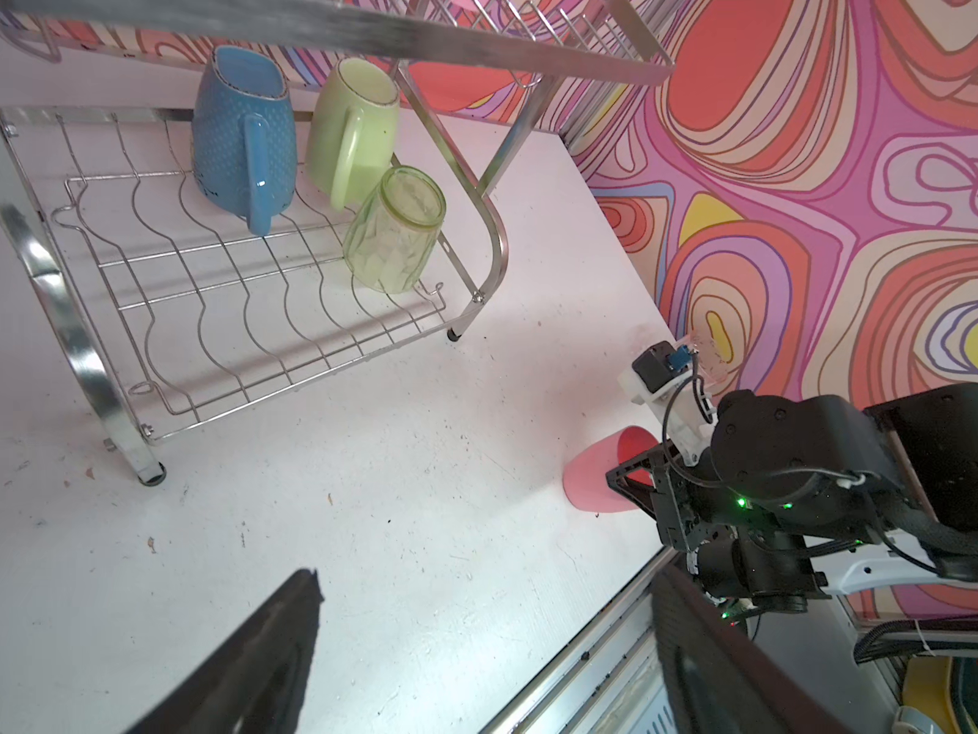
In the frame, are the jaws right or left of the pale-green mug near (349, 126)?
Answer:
right
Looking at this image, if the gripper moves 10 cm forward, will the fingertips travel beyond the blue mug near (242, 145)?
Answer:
no
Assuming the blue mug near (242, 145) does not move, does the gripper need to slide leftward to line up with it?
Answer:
yes
